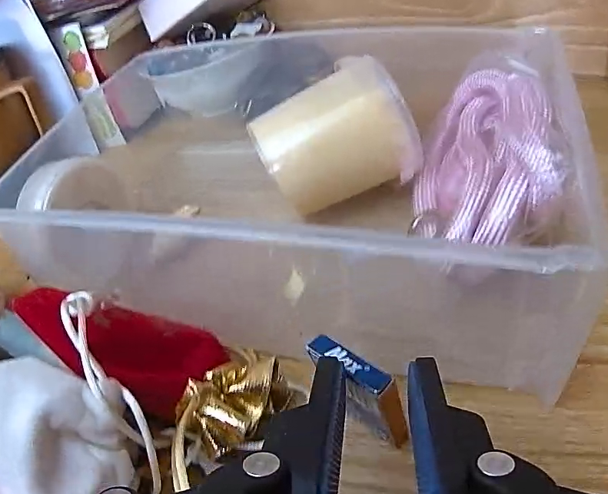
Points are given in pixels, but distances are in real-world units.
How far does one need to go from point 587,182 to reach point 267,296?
10.4 cm

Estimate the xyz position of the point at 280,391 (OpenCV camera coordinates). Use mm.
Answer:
(-9, 52, 168)

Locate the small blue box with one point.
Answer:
(358, 383)

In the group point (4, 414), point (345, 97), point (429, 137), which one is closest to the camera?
point (4, 414)

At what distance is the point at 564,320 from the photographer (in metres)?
0.113

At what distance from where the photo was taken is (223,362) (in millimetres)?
160

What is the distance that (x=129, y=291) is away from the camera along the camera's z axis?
0.188 meters

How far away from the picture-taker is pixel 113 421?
117 millimetres

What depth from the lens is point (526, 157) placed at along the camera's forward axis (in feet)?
0.495

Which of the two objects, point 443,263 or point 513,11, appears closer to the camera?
point 443,263

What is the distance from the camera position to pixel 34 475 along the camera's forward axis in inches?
3.71

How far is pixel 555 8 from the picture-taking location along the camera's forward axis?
0.921ft

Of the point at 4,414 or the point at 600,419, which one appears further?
the point at 600,419

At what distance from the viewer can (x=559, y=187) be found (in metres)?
0.138

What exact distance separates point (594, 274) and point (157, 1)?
1.085 ft

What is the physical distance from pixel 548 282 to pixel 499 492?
0.192 feet

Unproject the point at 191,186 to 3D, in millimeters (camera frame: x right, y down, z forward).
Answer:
(-71, -38, 292)

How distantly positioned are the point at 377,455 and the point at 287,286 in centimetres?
6.6
